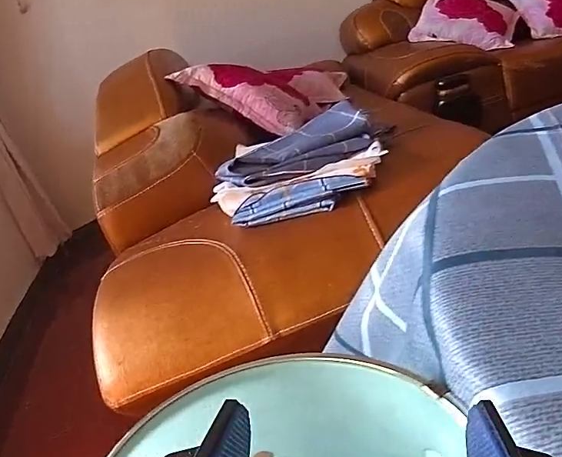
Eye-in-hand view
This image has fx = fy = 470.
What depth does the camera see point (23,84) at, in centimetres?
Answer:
231.1 cm
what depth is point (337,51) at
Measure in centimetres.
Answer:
253.7 cm
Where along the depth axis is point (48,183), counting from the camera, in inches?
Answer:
99.2 in
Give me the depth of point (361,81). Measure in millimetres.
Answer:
2095 mm
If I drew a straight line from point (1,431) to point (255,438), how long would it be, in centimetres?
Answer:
159.0 cm
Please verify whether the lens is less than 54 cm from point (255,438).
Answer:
yes
